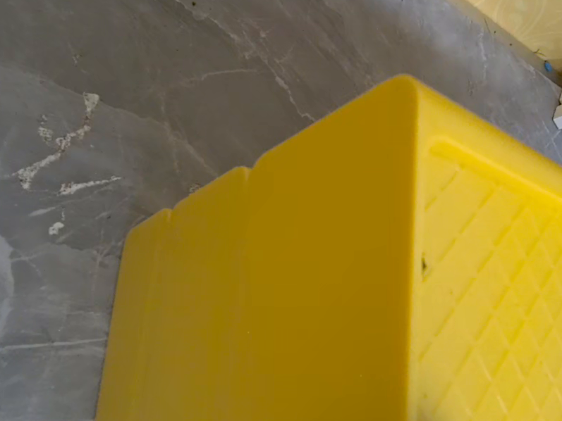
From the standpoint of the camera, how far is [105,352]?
264mm

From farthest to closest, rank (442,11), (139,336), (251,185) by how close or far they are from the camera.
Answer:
(442,11) → (139,336) → (251,185)

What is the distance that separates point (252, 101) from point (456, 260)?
0.849ft

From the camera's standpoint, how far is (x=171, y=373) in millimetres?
169

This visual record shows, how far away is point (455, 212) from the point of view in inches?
3.74

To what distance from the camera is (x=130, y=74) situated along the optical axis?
0.30m

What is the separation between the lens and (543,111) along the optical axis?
53.8cm

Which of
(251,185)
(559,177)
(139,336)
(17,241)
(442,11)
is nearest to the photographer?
(559,177)

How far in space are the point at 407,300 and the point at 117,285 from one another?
221mm

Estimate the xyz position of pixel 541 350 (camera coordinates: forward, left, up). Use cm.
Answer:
(10.6, -6.5, -3.3)

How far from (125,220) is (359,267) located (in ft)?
0.70

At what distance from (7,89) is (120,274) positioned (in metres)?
0.10

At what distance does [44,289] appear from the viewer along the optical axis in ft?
0.84

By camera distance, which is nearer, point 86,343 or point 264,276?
point 264,276

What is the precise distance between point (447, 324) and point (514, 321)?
25 mm

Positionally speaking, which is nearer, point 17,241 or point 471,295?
point 471,295

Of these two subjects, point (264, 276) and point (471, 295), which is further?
point (264, 276)

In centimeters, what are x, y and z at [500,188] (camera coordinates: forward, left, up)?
(10.6, -5.2, 0.5)

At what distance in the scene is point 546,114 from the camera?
54.0 centimetres

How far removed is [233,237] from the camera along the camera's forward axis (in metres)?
0.14

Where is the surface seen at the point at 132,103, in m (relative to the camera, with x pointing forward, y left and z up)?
(0.295, 0.081, 0.056)

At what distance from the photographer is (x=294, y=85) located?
13.91 inches
